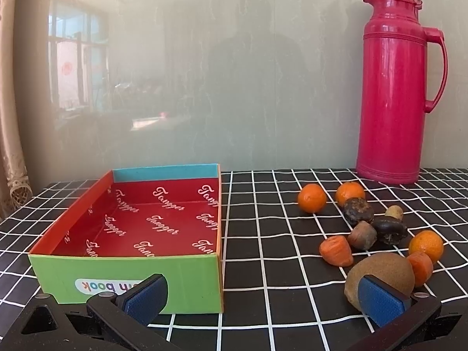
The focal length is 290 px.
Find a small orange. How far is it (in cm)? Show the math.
Pixel: (349, 189)
Opposite edges: (335, 197), (363, 188)
Apparent size = sqrt((363 - 335)^2 + (197 - 188)^2) = 29 px
Physical size: about 4.2 cm
Depth = focal length * physical size / apparent size = 290 * 4.2 / 29 = 42.0 cm
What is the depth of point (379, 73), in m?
0.453
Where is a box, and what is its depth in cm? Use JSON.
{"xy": [141, 223], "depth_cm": 35.6}
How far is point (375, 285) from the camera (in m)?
0.117
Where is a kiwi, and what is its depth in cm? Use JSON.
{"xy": [390, 267], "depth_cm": 20.9}
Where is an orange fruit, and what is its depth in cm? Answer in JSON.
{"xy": [427, 240], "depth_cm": 25.9}
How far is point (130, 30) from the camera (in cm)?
46.9
